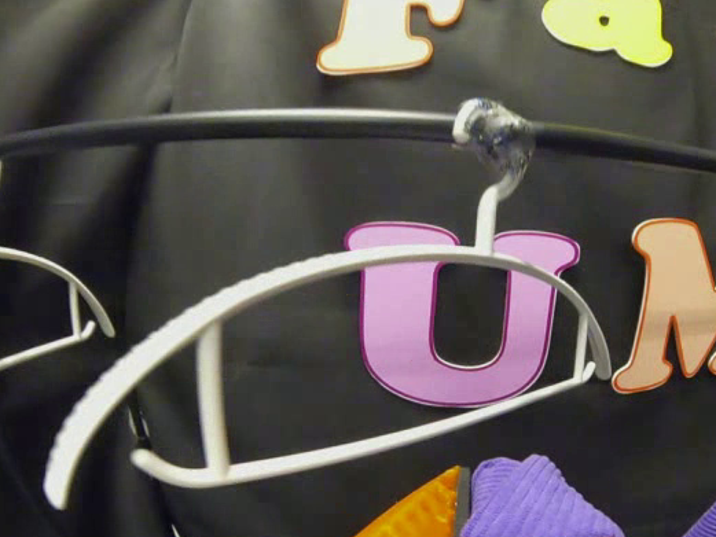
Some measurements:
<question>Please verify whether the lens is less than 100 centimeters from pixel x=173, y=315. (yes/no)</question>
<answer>yes</answer>
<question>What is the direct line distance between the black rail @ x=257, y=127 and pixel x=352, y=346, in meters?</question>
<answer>The straight-line distance between the black rail @ x=257, y=127 and pixel x=352, y=346 is 0.422 meters.</answer>
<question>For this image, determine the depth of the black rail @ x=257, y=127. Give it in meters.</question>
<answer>The depth of the black rail @ x=257, y=127 is 0.207 meters.</answer>
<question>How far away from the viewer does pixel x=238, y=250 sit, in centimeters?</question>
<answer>The distance from the camera to pixel x=238, y=250 is 57.4 centimeters.</answer>
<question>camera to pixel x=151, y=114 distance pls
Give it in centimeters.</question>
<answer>Relative to the camera, pixel x=151, y=114 sits at a depth of 52.1 centimeters.</answer>
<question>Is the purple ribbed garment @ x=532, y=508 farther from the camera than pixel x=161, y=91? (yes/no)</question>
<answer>no</answer>
